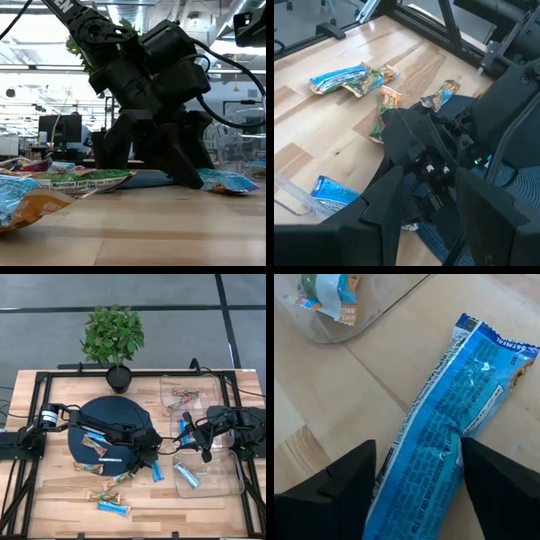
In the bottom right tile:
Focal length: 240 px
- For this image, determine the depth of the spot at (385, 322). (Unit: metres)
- 0.137 metres
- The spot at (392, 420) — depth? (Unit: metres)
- 0.117 metres
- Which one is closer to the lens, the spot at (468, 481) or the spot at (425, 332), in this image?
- The spot at (468, 481)
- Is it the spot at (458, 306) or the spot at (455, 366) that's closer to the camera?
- The spot at (455, 366)
